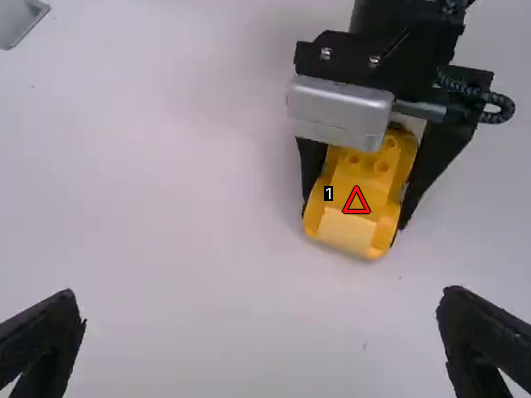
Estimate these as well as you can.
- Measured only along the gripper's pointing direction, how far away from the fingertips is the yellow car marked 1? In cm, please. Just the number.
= 12.1
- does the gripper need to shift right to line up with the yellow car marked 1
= Yep
